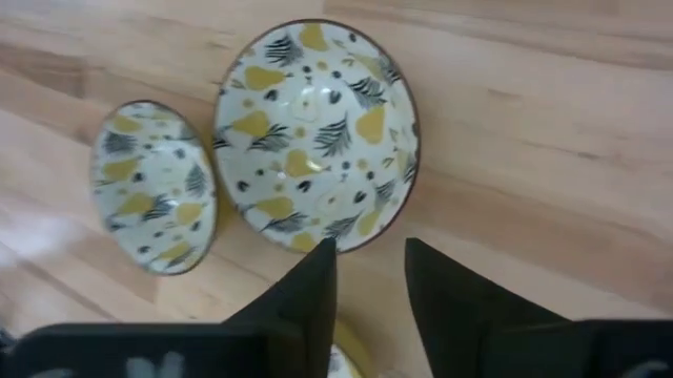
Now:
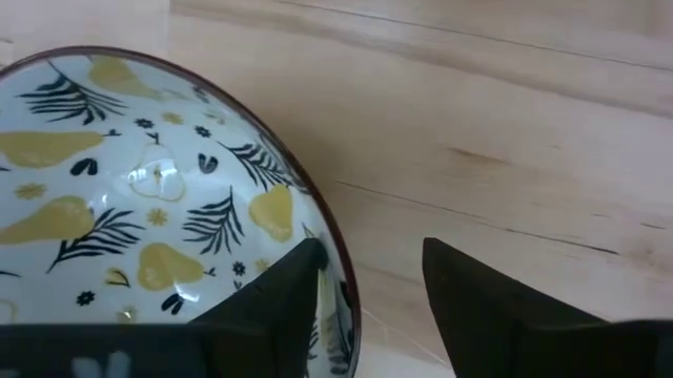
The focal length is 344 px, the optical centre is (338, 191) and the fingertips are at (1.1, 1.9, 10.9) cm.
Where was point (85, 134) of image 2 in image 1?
[277, 74]
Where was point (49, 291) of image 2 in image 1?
[245, 164]
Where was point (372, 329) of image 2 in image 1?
[424, 213]
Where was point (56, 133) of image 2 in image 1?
[267, 71]
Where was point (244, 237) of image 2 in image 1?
[351, 144]
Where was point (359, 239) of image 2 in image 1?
[432, 148]
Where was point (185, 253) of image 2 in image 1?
[313, 156]
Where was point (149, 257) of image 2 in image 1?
[292, 157]
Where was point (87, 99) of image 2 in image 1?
[290, 50]
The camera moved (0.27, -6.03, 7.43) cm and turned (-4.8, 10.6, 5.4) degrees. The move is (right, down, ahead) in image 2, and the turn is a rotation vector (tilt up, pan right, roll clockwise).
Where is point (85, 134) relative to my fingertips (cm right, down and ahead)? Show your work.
Match in image 1: (277, 74)
Lens distortion: small
Without the rotation = (277, 74) rotated by (4.8, -10.6, -5.4) degrees = (192, 43)
Shift in x = 192 - 85 = 107 px
Pixels from centre = 192 - 338 = -146 px
Depth = (focal length × move right - pixels from centre × move ahead) / shift = (344 × 0.27 - (-146) × 7.43) / 107 = (92.88 - (-1084.78)) / 107 = 1177.66 / 107 = 11.0 cm
Right of the camera = (x - centre x) × depth / focal length = (85 - 338) × 11.0 / 344 = -8.1 cm
Down from the camera = (y - centre y) × depth / focal length = (134 - 191) × 11.0 / 344 = -1.8 cm
From the fingertips = (right, down, depth) - fingertips = (-8.1, -1.8, 11.0) - (1.1, 1.9, 10.9) = (-9.2, -3.7, 0.1) cm
Would the fingertips close on that exact spot? no
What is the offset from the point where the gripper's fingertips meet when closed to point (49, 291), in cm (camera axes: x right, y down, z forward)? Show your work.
Match in image 1: (245, 164)
Lens distortion: small
Without the rotation = (245, 164) rotated by (4.8, -10.6, -5.4) degrees = (167, 144)
Shift in y = 144 - 291 = -147 px
Pixels from centre = 144 - 191 = -47 px
Depth = (focal length × move down - pixels from centre × move ahead) / shift = (344 × (-6.03) - (-47) × 7.43) / (-147) = (-2074.32 - (-349.21)) / (-147) = -1725.11 / (-147) = 11.7 cm
Right of the camera ≈ -10.0 cm
Down from the camera ≈ 3.5 cm
From the fingertips = (right, down, depth) - fingertips = (-10.0, 3.5, 11.7) - (1.1, 1.9, 10.9) = (-11.1, 1.6, 0.8) cm
Would the fingertips close on that exact spot? no
